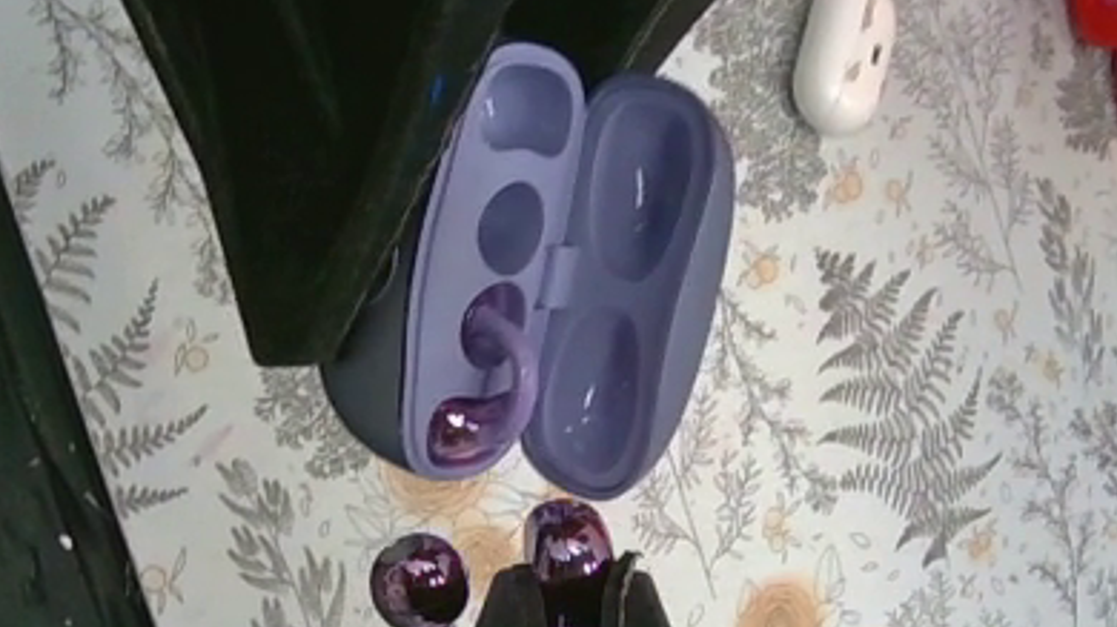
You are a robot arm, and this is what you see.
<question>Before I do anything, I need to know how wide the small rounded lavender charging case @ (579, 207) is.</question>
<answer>Approximately 46 millimetres.</answer>
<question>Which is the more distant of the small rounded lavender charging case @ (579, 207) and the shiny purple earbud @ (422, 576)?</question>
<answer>The small rounded lavender charging case.</answer>
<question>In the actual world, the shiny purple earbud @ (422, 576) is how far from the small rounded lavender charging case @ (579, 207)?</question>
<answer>Approximately 61 millimetres.</answer>
